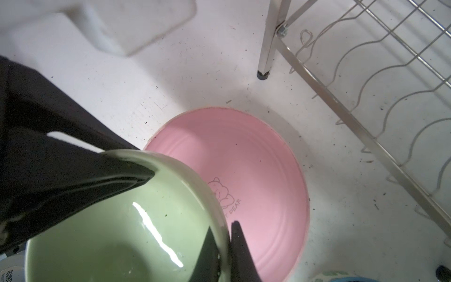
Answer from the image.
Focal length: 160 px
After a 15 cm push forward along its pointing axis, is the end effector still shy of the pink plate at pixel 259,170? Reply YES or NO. NO
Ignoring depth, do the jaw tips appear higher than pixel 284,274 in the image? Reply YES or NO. YES.
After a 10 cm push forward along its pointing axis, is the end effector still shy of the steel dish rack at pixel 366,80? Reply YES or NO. YES
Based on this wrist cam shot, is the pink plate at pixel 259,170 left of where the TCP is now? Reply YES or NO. NO
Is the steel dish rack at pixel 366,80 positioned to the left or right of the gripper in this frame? For the steel dish rack at pixel 366,80, it's right.
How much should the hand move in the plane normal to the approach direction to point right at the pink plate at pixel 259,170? In the tool frame, pointing the fingers straight at the pink plate at pixel 259,170 calls for a shift of 4.3 cm right and 3.0 cm down.
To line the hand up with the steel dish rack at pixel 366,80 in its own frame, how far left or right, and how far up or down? In the tool frame, pointing the fingers straight at the steel dish rack at pixel 366,80 calls for a shift of 19.0 cm right and 5.7 cm up.
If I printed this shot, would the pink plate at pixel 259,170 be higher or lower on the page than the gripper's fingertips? In the shot, the pink plate at pixel 259,170 appears higher than the gripper's fingertips.
